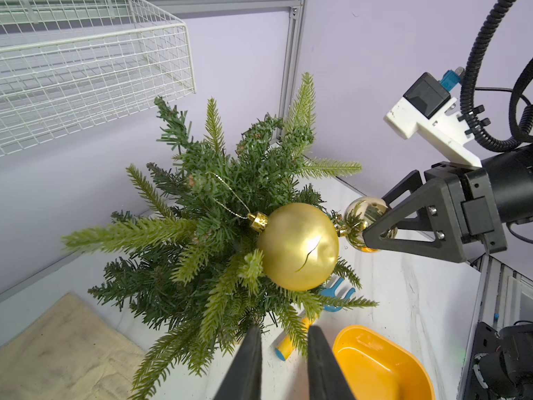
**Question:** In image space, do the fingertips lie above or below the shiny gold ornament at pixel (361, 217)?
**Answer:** The fingertips appear below the shiny gold ornament at pixel (361, 217) in the photo.

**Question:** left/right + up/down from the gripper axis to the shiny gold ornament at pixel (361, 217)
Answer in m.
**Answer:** To line the gripper up with the shiny gold ornament at pixel (361, 217) in its own frame, it should move 0.079 meters to the right and 0.037 meters down.

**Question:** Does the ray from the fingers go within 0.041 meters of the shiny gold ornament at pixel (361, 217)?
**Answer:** Nope

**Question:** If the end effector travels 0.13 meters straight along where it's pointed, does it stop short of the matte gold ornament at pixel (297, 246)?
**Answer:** Nope

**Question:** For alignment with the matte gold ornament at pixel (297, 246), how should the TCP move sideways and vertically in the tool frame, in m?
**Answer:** Jog 0.006 meters to the right and 0.001 meters up.

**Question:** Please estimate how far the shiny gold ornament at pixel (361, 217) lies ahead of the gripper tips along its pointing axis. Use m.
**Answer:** The shiny gold ornament at pixel (361, 217): 0.160 meters.

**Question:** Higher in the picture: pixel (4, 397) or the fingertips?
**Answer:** In the picture, the fingertips appear higher than pixel (4, 397).

